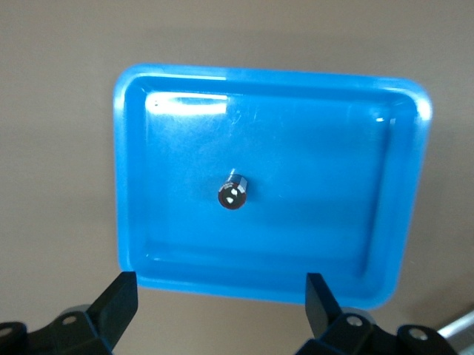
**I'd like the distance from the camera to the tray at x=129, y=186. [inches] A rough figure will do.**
roughly 13 in

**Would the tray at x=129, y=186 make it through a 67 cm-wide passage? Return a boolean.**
true

